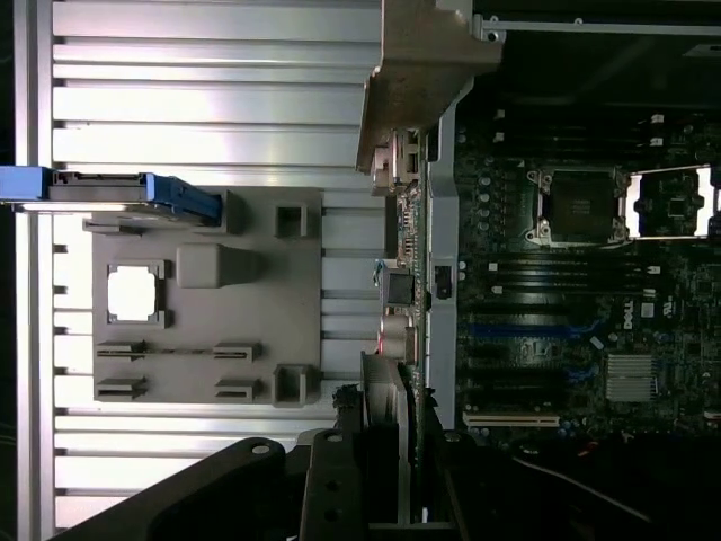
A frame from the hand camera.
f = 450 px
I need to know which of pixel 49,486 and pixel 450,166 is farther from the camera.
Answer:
pixel 49,486
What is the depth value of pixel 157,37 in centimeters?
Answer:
42.2
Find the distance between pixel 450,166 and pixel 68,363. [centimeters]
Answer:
40.8
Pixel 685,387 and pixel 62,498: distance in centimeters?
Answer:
61.5
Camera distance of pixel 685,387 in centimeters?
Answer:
41.4
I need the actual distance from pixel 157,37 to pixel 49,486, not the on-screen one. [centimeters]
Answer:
45.2
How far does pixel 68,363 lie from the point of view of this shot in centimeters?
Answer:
43.2
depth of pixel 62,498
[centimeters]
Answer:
43.7
